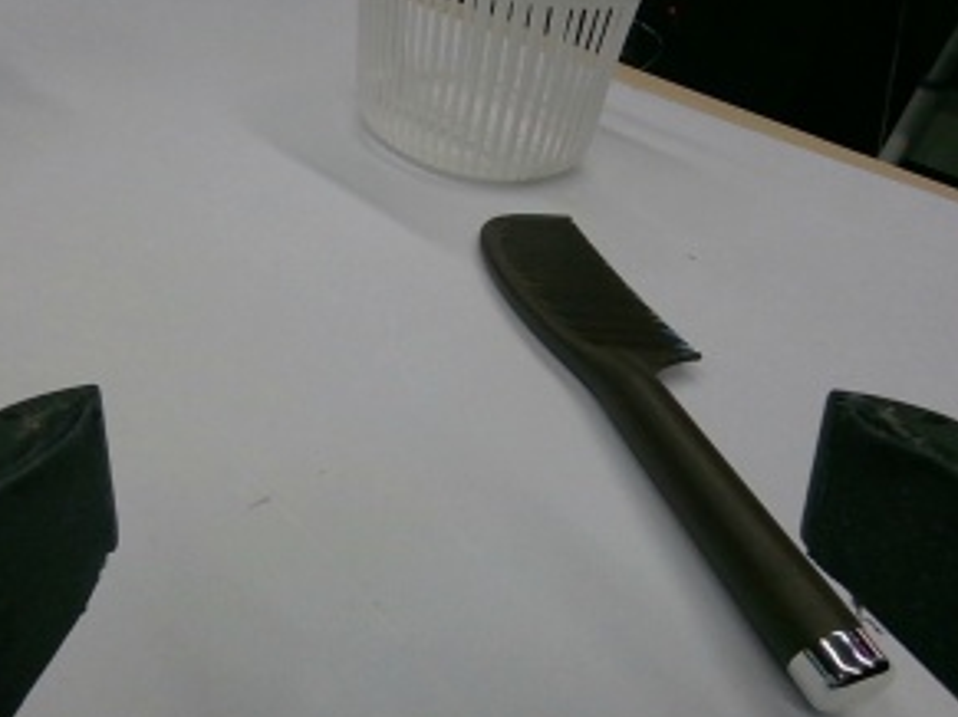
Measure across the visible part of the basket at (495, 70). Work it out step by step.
Physical size ≈ 12.2 cm
Edges: (357, 78), (610, 78)
Apparent size = 610 - 357 = 253 px
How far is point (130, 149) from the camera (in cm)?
33.9
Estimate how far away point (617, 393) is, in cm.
22.2
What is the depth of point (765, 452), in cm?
22.2
